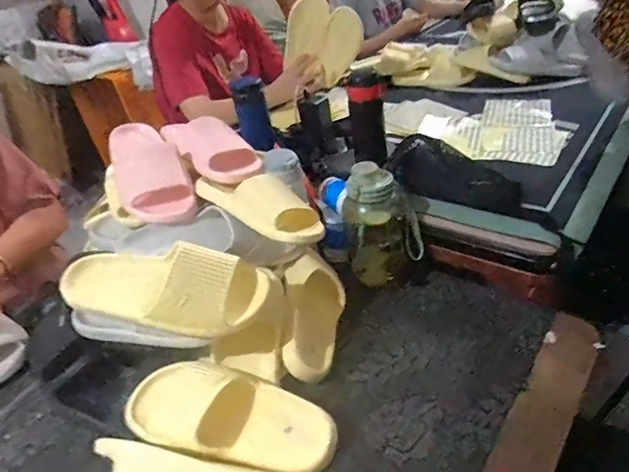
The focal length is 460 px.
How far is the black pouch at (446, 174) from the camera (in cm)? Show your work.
Opposite edges: (390, 156), (521, 197)
Actual size parallel to the image plane ≈ 24.9 cm
Apparent size = √((521 - 390)² + (197 - 156)²) = 137 px
Depth = focal length × actual size / apparent size = 460 × 24.9 / 137 = 83.6 cm
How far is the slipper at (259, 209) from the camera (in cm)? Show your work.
Opposite edges: (201, 177), (311, 245)
Actual size parallel to the image plane ≈ 19.6 cm
Apparent size = √((311 - 201)² + (245 - 177)²) = 129 px
Depth = focal length × actual size / apparent size = 460 × 19.6 / 129 = 69.9 cm
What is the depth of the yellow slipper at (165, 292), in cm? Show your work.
Opposite edges: (70, 264), (261, 309)
Actual size parallel to the image plane ≈ 24.5 cm
Apparent size = √((261 - 70)² + (309 - 264)²) = 196 px
Depth = focal length × actual size / apparent size = 460 × 24.5 / 196 = 57.5 cm
